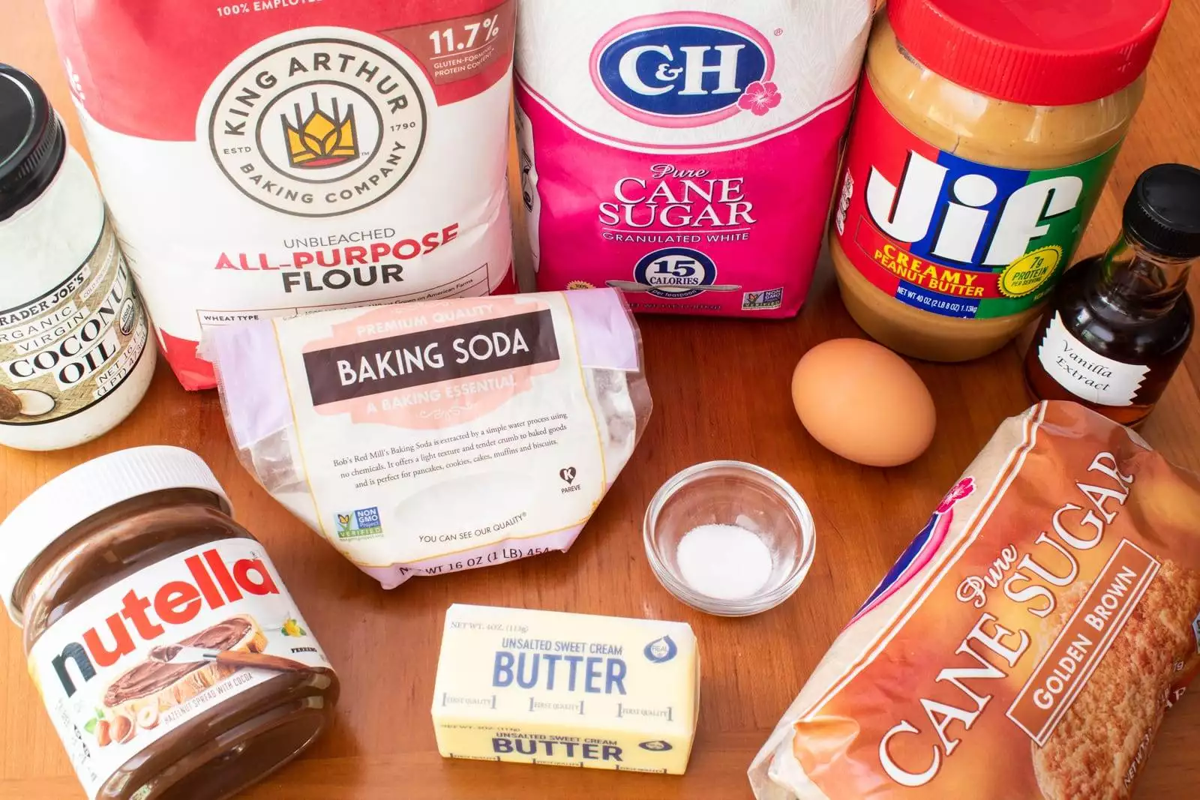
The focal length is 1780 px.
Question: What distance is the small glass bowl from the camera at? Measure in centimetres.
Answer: 65.1

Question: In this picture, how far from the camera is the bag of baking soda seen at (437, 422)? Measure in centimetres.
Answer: 61.0

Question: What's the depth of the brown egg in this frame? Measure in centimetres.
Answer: 63.2

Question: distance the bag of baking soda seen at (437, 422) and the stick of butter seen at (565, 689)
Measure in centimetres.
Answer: 10.6

